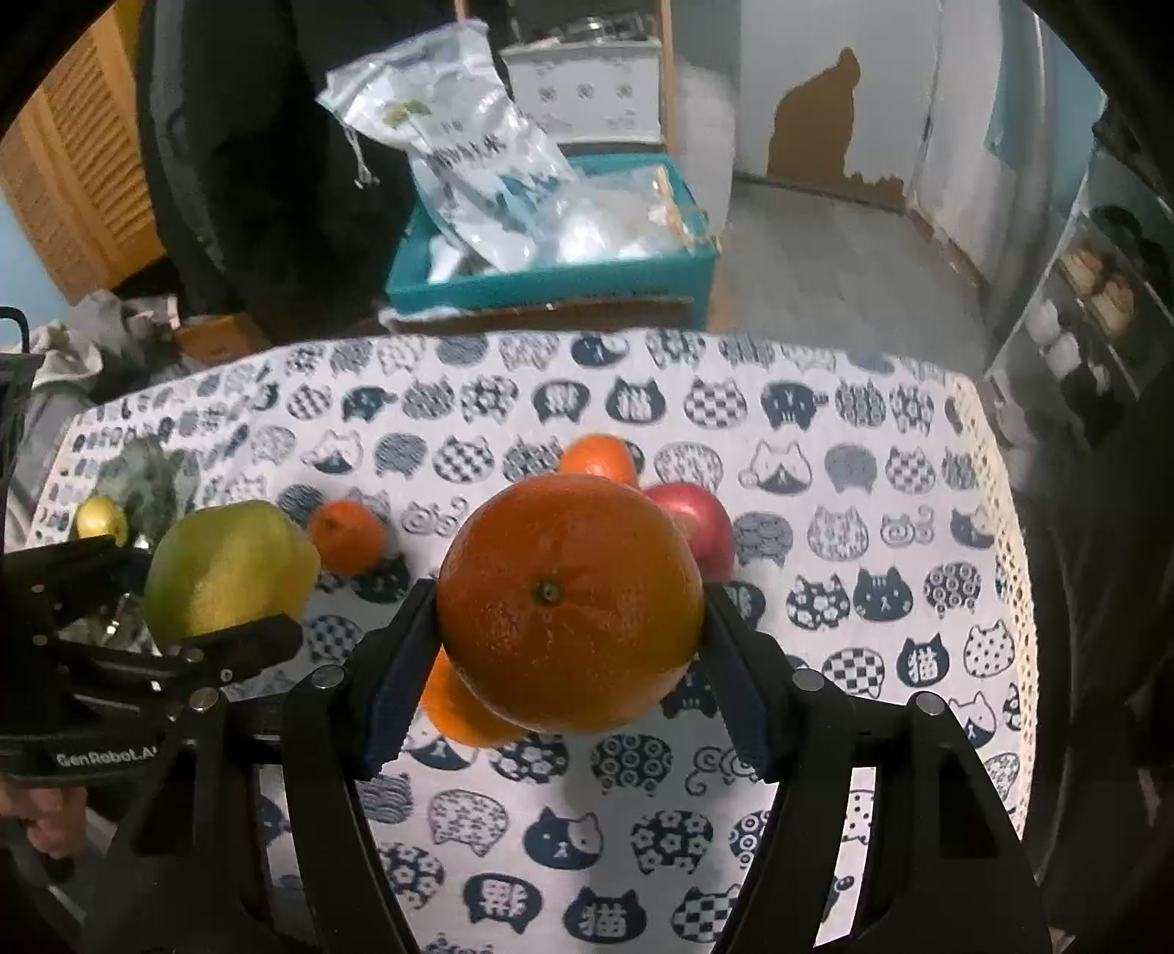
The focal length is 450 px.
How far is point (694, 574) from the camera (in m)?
0.104
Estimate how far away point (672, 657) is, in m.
0.094
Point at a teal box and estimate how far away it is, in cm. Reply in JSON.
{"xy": [682, 273], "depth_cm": 42.0}
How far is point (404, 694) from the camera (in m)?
0.082
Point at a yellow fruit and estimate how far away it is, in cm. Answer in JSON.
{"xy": [234, 564], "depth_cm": 12.1}
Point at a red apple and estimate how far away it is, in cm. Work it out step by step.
Position in the image: (698, 514)
Opposite edges: (672, 482), (732, 571)
Apparent size = √((732 - 672)² + (571 - 482)²) = 107 px
True size ≈ 5.2 cm
Distance = focal length × true size / apparent size = 450 × 5.2 / 107 = 21.9 cm
